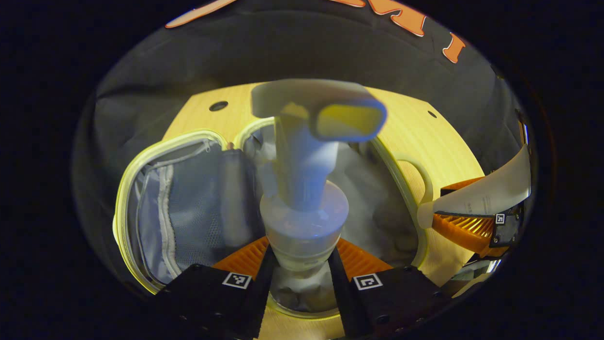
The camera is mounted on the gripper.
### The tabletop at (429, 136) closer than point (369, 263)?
no

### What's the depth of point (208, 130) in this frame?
~21.2 cm

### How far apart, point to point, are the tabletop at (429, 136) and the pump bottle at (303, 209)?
~54.7 cm

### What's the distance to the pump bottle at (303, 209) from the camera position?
~8.5 cm

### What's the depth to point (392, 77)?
~42.4 cm

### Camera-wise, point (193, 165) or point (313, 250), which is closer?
point (313, 250)

